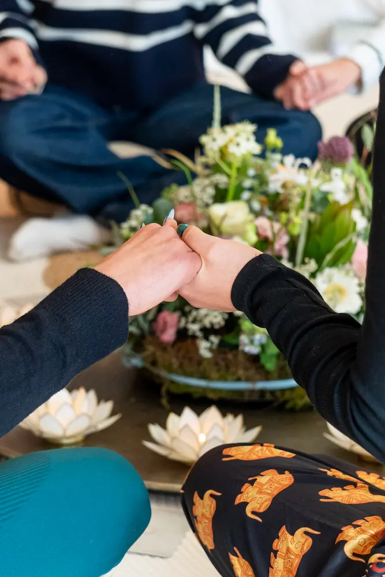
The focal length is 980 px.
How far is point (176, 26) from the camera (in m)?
1.949
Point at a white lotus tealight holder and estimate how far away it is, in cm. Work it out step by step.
Position in the image: (198, 434)
Endpoints: (142, 442), (261, 427)
Apparent size = sqrt((261 - 142)^2 + (442 - 427)^2) = 120 px
Physical size ≈ 14.5 cm
Depth = focal length * physical size / apparent size = 980 * 14.5 / 120 = 118.4 cm
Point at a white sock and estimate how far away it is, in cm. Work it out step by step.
Position in the image: (55, 236)
Endpoints: (10, 243), (108, 231)
Apparent size = sqrt((108 - 10)^2 + (243 - 231)^2) = 99 px
Physical size ≈ 18.7 cm
Depth = focal length * physical size / apparent size = 980 * 18.7 / 99 = 185.1 cm
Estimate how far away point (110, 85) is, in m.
1.991
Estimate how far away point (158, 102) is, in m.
2.030
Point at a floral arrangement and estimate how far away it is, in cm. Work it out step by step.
Position in the image: (269, 225)
Endpoints: (176, 391), (333, 137)
Apparent size = sqrt((333 - 176)^2 + (391 - 137)^2) = 299 px
Physical size ≈ 38.2 cm
Depth = focal length * physical size / apparent size = 980 * 38.2 / 299 = 125.2 cm
